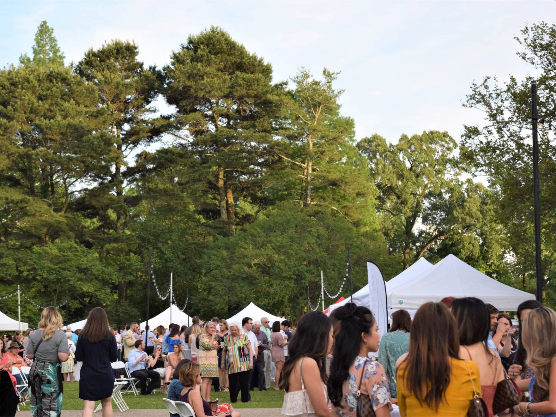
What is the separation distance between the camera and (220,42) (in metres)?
46.5

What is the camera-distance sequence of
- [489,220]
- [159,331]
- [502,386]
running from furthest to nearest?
1. [489,220]
2. [159,331]
3. [502,386]

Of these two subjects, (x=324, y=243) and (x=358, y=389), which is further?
(x=324, y=243)

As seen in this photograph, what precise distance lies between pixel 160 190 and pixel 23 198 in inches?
328

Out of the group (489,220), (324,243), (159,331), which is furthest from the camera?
(489,220)

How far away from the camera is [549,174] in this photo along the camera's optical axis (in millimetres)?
20562

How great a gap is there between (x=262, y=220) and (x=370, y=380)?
121ft

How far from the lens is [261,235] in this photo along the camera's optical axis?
39406mm

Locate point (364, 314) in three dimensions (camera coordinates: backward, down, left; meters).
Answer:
(-4.37, 0.66, -0.54)

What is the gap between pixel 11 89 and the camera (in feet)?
140

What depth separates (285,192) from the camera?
46.8m

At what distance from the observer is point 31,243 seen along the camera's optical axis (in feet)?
137

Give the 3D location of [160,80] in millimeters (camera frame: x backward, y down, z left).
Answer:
(-47812, -8657, 7986)

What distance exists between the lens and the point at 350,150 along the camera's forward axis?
4778 cm

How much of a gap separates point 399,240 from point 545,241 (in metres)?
26.3

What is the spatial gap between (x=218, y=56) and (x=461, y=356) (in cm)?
4374

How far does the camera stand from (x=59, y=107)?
42781 millimetres

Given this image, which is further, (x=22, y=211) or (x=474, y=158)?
(x=22, y=211)

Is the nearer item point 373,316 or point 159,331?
point 373,316

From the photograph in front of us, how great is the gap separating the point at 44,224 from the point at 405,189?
24.7 m

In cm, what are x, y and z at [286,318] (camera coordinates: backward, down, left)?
(-3894, 607, -50)

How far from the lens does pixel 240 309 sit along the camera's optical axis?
42531mm

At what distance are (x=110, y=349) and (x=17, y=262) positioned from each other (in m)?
34.3
